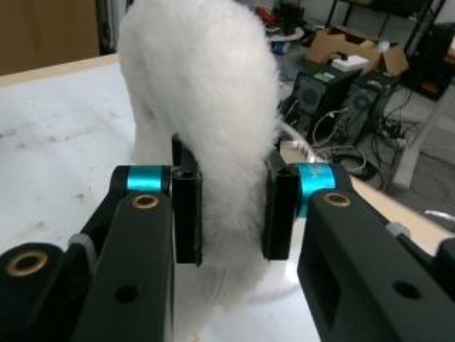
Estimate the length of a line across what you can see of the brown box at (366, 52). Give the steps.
Physical size ≈ 70.1 cm
Endpoints: (313, 41), (405, 60)
Size in pixels = √((405 − 313)² + (60 − 41)²) = 94 px
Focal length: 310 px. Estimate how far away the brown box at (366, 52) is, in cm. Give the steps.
Depth = focal length × physical size ÷ size in pixels = 310 × 70.1 ÷ 94 = 231.2 cm
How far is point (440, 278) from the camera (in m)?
0.06
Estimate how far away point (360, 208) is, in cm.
7.2
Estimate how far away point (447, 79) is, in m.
2.27
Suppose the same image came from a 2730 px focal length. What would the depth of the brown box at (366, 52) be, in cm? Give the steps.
Depth = focal length × physical size ÷ size in pixels = 2730 × 70.1 ÷ 94 = 2035.9 cm
